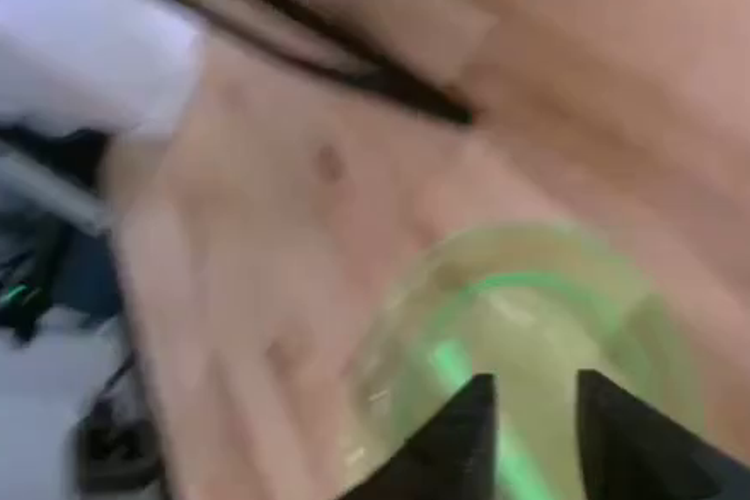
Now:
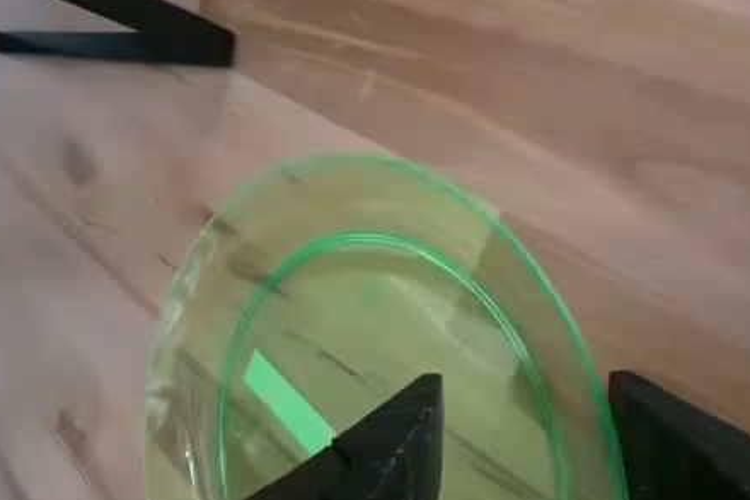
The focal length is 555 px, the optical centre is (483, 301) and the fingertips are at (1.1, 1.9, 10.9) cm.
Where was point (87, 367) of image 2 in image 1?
[306, 315]
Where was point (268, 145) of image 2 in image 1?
[488, 198]
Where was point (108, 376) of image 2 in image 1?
[321, 326]
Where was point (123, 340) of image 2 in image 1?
[339, 303]
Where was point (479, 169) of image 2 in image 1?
[646, 257]
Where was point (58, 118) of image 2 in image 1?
[322, 127]
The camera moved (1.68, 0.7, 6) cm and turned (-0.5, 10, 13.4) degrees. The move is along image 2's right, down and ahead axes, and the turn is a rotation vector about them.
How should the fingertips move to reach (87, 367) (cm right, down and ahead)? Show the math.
In image 1: (306, 315)
Lens distortion: small
Corrected for the turn = (306, 315) rotated by (0.5, -10, -13.4) degrees = (201, 367)
Parallax in x = 201 - 87 = 114 px
Pixels from centre = 201 - 483 = -282 px
Depth = (focal length * move right - pixels from centre * move ahead) / parallax = (555 * 1.68 - (-282) * 6) / 114 = (932.4 - (-1692)) / 114 = 2624.4 / 114 = 23.0 cm
Right of the camera ~ -16.6 cm
Down from the camera ~ 2.8 cm
From the fingertips = (right, down, depth) - fingertips = (-16.6, 2.8, 23.0) - (1.1, 1.9, 10.9) = (-17.7, 0.9, 12.1) cm
Would closing now pinch that exact spot? no
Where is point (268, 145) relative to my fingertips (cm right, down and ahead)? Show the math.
In image 1: (488, 198)
Lens distortion: small
Corrected for the turn = (488, 198) rotated by (0.5, -10, -13.4) degrees = (366, 204)
Parallax in x = 366 - 268 = 98 px
Pixels from centre = 366 - 483 = -117 px
Depth = (focal length * move right - pixels from centre * move ahead) / parallax = (555 * 1.68 - (-117) * 6) / 98 = (932.4 - (-702)) / 98 = 1634.4 / 98 = 16.7 cm
Right of the camera = (x - centre x) * depth / focal length = (268 - 483) * 16.7 / 555 = -6.5 cm
Down from the camera = (y - centre y) * depth / focal length = (145 - 301) * 16.7 / 555 = -4.7 cm
From the fingertips = (right, down, depth) - fingertips = (-6.5, -4.7, 16.7) - (1.1, 1.9, 10.9) = (-7.6, -6.6, 5.8) cm
Would closing now pinch that exact spot? no
